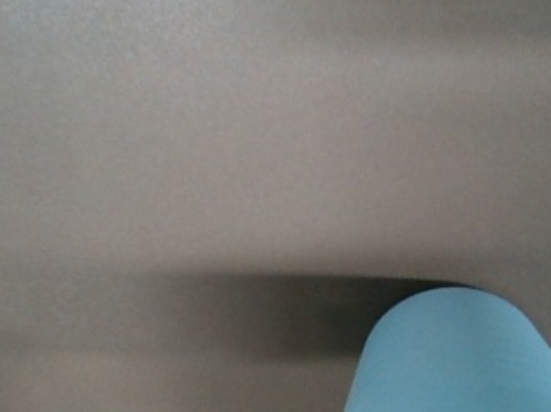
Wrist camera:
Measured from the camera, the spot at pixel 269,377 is 23 cm away.
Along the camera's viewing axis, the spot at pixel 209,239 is 22 cm out.
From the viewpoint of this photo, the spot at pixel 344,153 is 20 cm away.
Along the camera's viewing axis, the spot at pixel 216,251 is 22 cm out.
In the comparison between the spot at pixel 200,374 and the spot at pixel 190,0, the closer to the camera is the spot at pixel 190,0.
